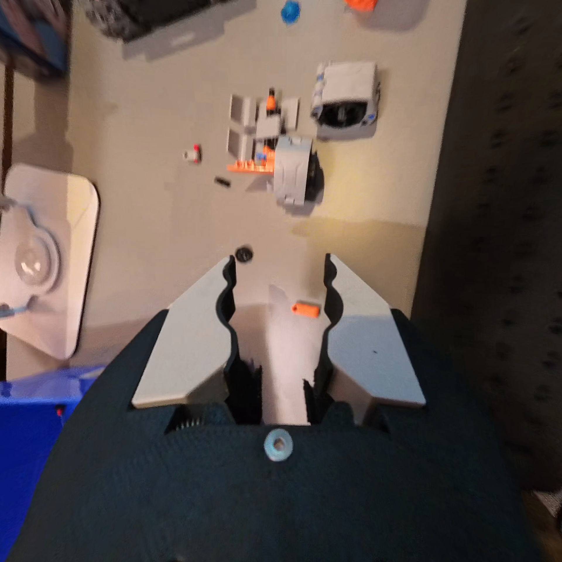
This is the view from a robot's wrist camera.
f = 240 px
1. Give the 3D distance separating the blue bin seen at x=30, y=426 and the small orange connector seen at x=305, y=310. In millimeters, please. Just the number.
354
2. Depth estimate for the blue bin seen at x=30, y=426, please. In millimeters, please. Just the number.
275
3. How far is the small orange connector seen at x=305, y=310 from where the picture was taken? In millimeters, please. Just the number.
199
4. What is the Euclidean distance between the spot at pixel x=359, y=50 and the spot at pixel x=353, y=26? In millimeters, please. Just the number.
20
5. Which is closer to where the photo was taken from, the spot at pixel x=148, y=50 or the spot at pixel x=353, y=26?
spot at pixel x=353, y=26
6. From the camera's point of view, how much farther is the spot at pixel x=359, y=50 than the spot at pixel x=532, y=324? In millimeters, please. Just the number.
40
